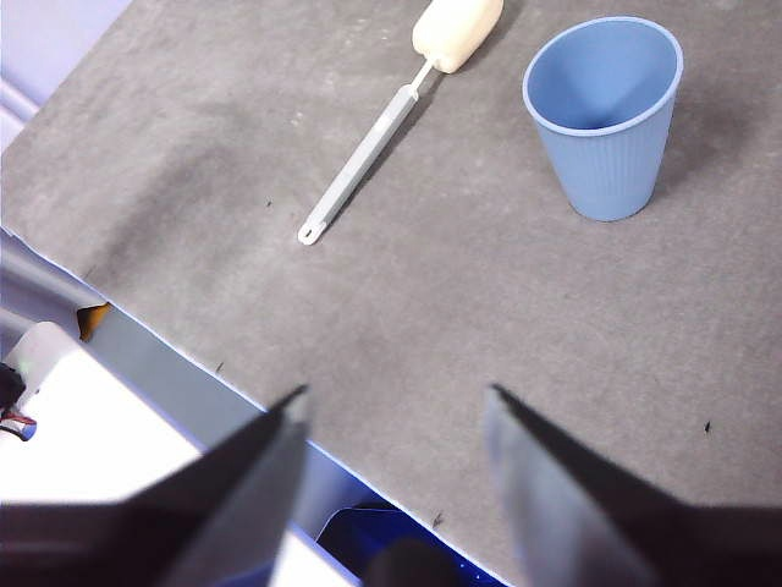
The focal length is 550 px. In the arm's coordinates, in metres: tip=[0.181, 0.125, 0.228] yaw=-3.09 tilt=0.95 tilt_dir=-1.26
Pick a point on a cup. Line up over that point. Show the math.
Cup: pixel (607, 116)
Spot straight below the gripper: (525, 527)
Gap right in the picture ≈ 0.087 m
Gap up in the picture ≈ 0.245 m
Picture right, in the arm's axes = (cos(yaw), sin(yaw)) = (cos(-3.09), sin(-3.09)) = (-0.999, -0.052)
Picture up, in the arm's axes = (-sin(yaw), cos(yaw)) = (0.052, -0.999)
Move = gap right × picture right + gap up × picture up = 0.087 × (-0.999, -0.052) + 0.245 × (0.052, -0.999) = (-0.074, -0.249) m
New position = tip + move = (0.181, 0.125) + (-0.074, -0.249) = (0.107, -0.124) m
Distance to move = √((-0.074)² + (-0.249)²) = 0.260 m
Lined up before moving (within 0.02 m)? 0.260 ≥ 0.02, so no
